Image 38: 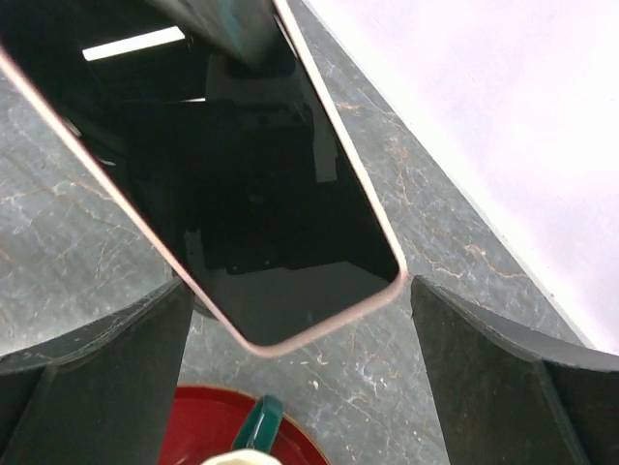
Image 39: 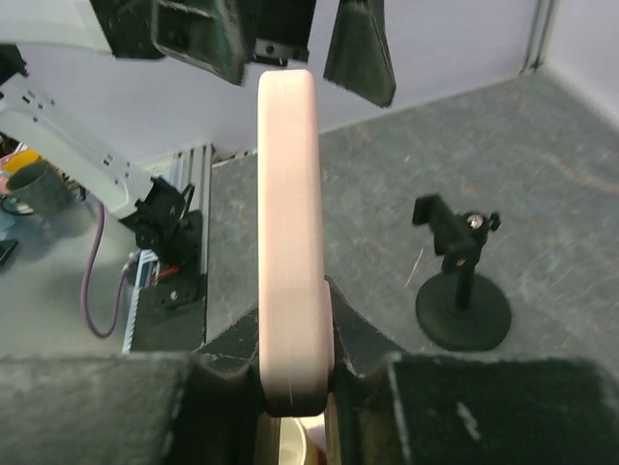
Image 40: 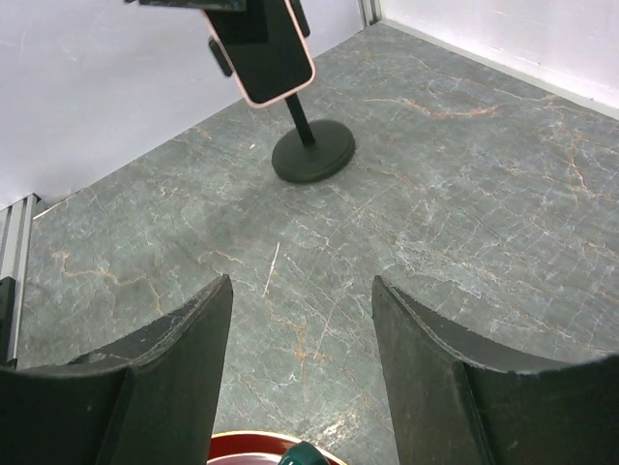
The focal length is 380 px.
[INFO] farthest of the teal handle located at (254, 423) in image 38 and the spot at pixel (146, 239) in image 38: the spot at pixel (146, 239) in image 38
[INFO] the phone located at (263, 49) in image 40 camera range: 35.4 centimeters
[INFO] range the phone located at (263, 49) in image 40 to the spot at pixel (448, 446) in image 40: 35.9 centimeters
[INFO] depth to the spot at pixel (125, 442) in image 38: 9.3 centimeters
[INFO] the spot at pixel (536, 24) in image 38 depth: 43.0 centimeters
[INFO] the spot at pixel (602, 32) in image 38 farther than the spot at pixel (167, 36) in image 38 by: 29.0 centimeters
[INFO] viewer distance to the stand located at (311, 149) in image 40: 48.9 centimeters
